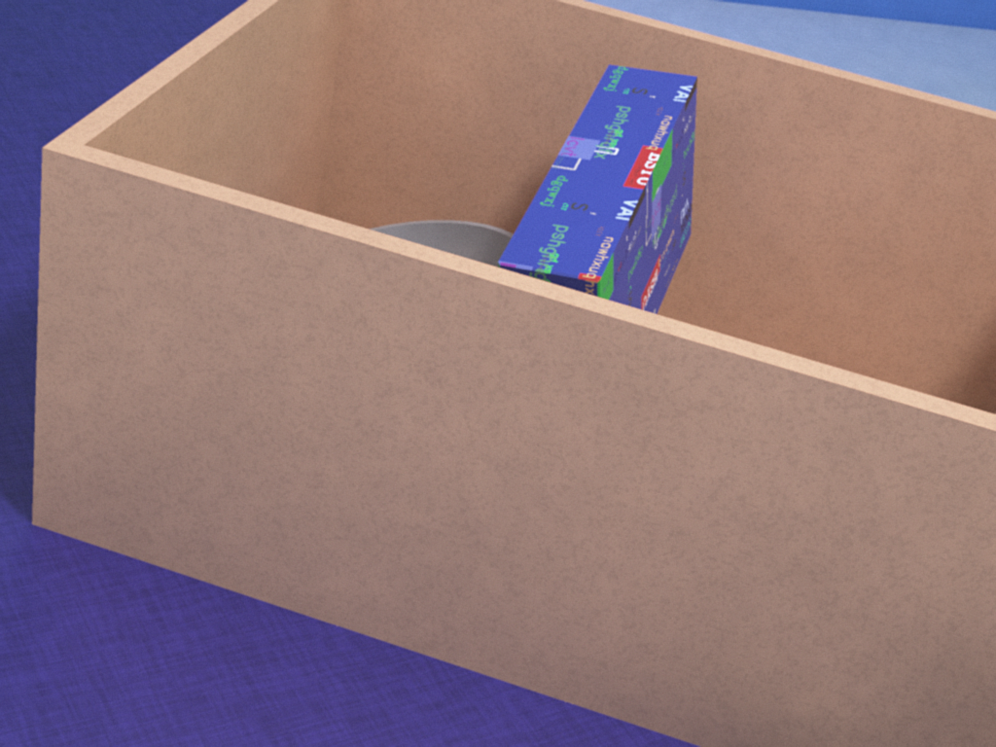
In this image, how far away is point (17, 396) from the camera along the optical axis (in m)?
0.720

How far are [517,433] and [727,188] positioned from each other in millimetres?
292

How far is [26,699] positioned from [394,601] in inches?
5.51

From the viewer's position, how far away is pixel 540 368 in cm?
54.8

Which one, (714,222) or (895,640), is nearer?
(895,640)

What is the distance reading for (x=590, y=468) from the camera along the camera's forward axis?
56.2cm

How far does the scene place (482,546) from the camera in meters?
0.592

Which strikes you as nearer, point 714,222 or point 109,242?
point 109,242

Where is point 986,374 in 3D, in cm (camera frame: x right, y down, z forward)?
(25.2, 0.1, 82.0)

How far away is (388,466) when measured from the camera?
0.586m

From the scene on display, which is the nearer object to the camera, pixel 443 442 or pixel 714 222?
pixel 443 442

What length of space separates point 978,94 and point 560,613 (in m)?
3.470

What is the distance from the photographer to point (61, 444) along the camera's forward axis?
62.4 cm

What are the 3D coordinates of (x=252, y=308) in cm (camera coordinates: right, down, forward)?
(-8.8, -2.3, 56.8)

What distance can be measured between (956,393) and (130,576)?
438 millimetres

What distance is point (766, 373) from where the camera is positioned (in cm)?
52.5

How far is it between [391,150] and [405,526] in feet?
1.012

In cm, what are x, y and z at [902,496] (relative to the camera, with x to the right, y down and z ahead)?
(13.6, 4.1, 53.4)

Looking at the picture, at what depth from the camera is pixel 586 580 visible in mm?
587

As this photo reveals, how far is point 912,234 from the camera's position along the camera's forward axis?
31.26 inches

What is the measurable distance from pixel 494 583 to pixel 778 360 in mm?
145
